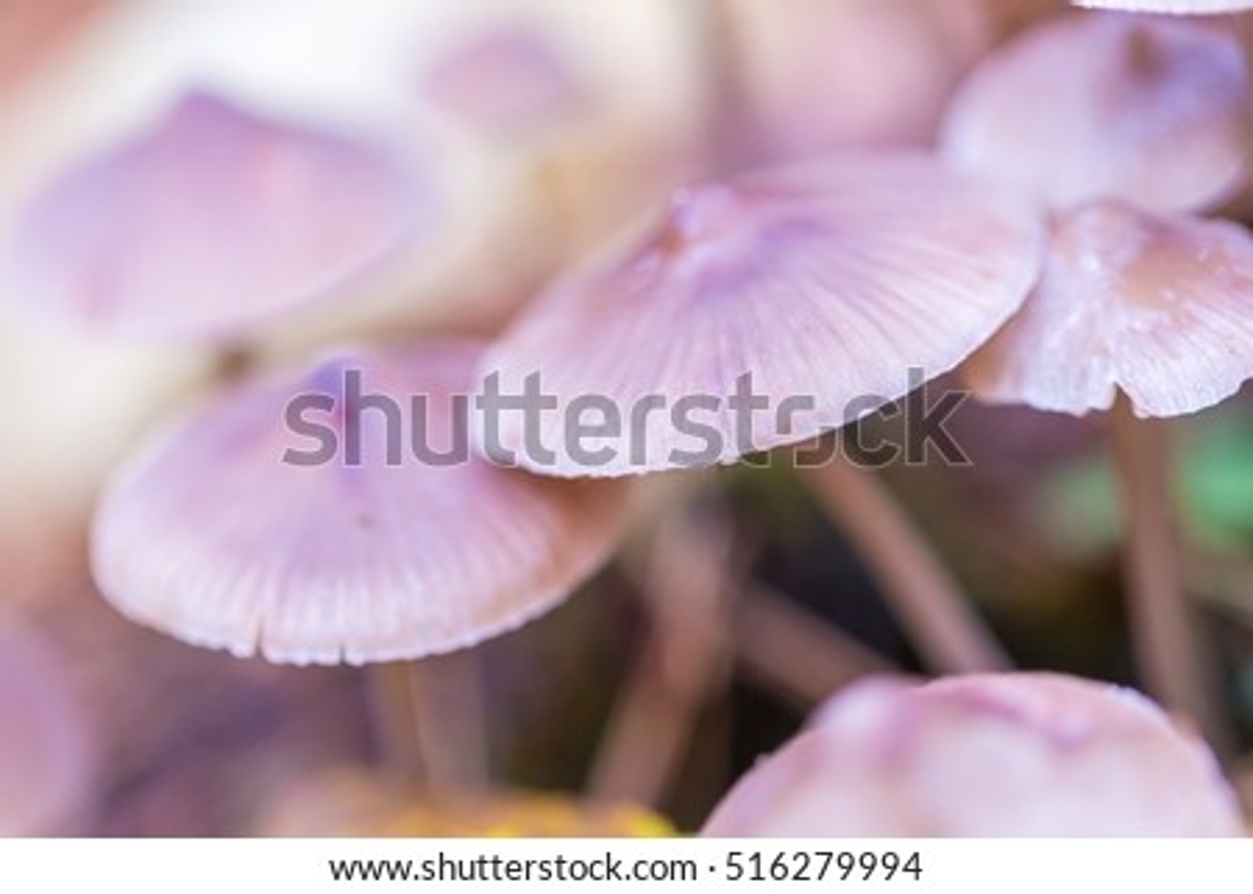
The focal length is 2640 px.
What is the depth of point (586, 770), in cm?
15.0
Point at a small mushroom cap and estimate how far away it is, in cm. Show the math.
Pixel: (761, 316)
Edge pixels: (477, 433), (1034, 215)
Size in pixels = sqrt((1034 - 477)**2 + (433 - 215)**2) = 598 px
Physical size ~ 2.5 cm
Distance = focal length * physical size / size in pixels = 2640 * 2.5 / 598 = 11.0 cm
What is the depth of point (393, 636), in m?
0.108
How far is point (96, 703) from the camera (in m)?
0.160
